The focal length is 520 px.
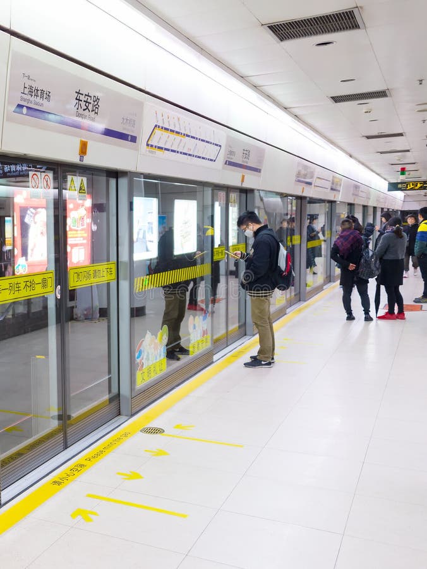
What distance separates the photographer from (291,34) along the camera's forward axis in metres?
4.32

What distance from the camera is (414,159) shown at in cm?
1382

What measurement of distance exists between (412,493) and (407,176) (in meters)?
17.3

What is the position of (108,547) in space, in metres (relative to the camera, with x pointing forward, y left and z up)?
(2.65, 0.53, -1.33)

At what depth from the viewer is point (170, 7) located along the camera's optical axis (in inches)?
147

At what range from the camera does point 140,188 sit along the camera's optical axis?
15.3 feet

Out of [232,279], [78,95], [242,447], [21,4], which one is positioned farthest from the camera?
[232,279]

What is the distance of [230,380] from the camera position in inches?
215

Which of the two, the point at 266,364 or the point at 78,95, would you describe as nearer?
the point at 78,95

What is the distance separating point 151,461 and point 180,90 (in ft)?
10.1

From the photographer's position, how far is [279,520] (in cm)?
289

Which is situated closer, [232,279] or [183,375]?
[183,375]

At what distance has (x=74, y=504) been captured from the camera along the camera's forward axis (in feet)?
10.0

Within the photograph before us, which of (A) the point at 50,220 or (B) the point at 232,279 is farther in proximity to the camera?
(B) the point at 232,279

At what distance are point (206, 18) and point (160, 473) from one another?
130 inches

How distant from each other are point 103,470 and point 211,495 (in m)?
0.79

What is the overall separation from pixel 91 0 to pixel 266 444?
3261 mm

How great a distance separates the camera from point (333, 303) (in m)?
10.3

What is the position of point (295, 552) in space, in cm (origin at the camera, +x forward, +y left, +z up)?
(261, -41, -134)

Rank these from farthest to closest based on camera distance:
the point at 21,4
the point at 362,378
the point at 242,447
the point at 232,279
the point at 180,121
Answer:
the point at 232,279, the point at 362,378, the point at 180,121, the point at 242,447, the point at 21,4

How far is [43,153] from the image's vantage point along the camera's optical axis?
10.1ft

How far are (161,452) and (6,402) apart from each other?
49.9 inches

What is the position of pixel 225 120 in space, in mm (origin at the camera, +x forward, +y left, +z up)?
(5609, -126, 1760)
